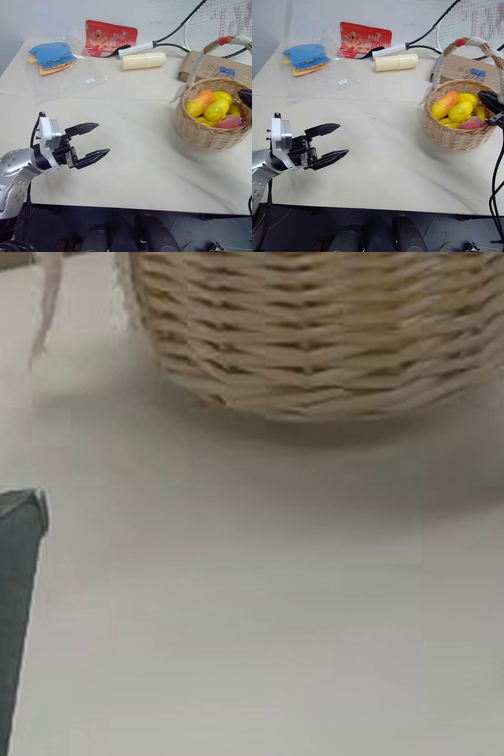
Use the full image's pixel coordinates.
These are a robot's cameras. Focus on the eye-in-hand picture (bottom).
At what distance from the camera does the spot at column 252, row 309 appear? roughly 33.0 cm
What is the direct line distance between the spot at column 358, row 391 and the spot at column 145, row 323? roughly 9.0 cm
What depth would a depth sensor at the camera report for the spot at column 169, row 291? roughly 34.5 cm
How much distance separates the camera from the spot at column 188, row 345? roughly 35.5 cm
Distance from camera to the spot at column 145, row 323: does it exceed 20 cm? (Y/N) Y
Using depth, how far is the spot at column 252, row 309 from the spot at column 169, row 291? roughly 3.5 cm
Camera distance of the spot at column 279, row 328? roughly 33.2 cm
